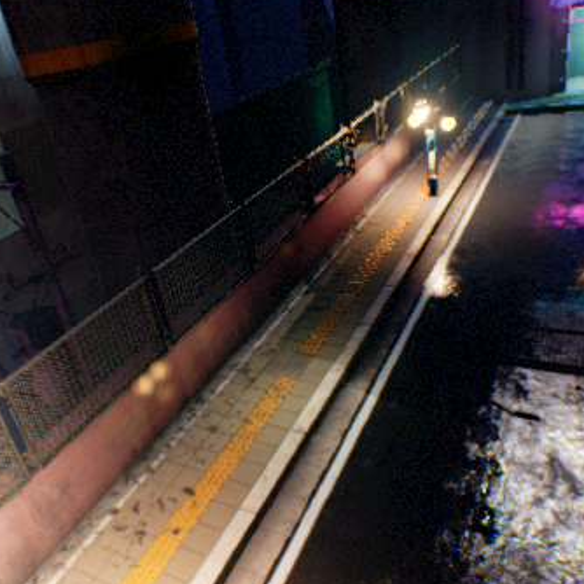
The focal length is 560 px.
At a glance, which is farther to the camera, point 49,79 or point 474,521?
point 49,79

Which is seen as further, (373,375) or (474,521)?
(373,375)

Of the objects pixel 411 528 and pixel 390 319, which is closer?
pixel 411 528

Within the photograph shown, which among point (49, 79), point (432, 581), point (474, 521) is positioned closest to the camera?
point (432, 581)

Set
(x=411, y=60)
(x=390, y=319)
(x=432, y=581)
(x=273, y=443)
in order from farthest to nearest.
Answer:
1. (x=411, y=60)
2. (x=390, y=319)
3. (x=273, y=443)
4. (x=432, y=581)

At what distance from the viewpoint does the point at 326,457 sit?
7397 mm

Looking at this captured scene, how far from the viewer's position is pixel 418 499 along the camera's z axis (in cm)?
665

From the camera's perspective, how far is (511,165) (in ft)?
54.1

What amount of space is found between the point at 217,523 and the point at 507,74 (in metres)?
21.1

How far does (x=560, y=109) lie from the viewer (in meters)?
20.7

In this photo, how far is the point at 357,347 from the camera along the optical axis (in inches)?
361

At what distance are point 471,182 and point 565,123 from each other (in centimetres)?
621

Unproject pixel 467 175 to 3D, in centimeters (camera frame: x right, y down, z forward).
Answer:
(491, -330, 1619)

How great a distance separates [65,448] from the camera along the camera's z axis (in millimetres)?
6378

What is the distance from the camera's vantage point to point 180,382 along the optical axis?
26.9 ft

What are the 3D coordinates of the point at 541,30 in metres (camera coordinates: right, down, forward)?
(9.08, -9.64, 21.21)

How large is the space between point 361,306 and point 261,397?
2.88m

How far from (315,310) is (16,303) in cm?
1230

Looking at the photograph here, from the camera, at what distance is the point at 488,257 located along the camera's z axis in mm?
11680

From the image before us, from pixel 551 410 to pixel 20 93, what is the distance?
17.6 m

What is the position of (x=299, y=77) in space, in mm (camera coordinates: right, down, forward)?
(430, -15023, 39137)

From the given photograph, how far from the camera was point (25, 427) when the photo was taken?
573 cm

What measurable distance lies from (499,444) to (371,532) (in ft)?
6.77
